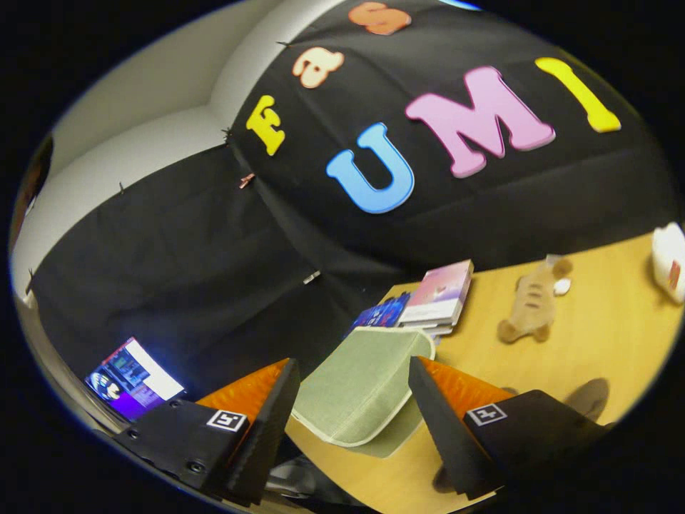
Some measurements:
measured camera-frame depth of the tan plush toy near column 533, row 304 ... 33.7 centimeters.
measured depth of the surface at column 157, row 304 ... 83.6 centimeters.
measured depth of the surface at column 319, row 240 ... 119.9 centimeters.
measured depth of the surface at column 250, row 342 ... 96.5 centimeters.
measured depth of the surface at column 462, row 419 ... 6.1 centimeters.
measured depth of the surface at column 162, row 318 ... 82.6 centimeters.
